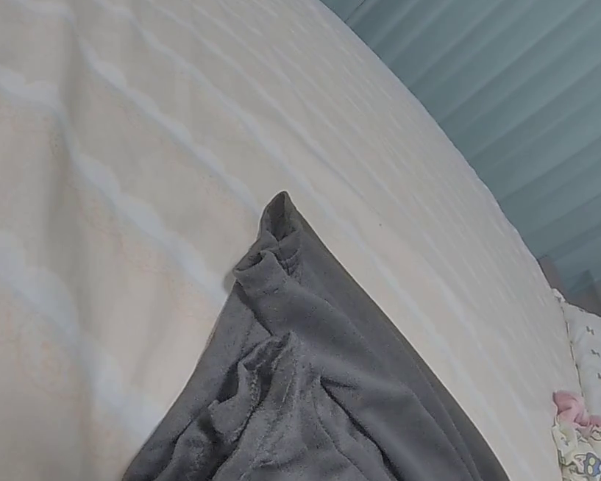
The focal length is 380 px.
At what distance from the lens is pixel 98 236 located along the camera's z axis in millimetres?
150

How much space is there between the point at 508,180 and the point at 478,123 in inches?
10.55

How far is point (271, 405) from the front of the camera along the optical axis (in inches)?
5.67

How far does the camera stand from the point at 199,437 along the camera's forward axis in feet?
0.40

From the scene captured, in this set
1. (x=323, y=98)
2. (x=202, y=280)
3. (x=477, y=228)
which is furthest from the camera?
(x=477, y=228)

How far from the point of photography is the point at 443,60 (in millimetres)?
1429

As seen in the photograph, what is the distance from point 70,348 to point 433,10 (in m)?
1.62

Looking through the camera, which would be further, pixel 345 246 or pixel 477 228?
pixel 477 228

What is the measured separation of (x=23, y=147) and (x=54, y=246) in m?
0.05

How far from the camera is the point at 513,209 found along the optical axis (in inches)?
65.31

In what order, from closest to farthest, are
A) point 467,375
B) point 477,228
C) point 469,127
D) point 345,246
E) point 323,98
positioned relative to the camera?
point 345,246
point 467,375
point 323,98
point 477,228
point 469,127

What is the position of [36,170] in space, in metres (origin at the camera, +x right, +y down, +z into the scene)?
(-0.108, -0.034, 0.136)

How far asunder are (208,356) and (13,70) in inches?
7.30

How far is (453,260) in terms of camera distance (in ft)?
1.71

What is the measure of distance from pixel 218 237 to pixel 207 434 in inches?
4.35

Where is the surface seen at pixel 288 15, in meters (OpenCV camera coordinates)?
(0.000, -0.413, 0.680)

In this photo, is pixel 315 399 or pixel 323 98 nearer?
pixel 315 399

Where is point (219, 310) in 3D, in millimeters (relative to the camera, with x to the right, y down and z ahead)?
(-38, 33, 179)

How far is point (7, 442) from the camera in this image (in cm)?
7.9

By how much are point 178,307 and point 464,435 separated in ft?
0.85

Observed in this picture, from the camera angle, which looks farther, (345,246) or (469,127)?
(469,127)

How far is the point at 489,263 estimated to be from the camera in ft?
2.33

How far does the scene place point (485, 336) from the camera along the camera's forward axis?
48.0cm
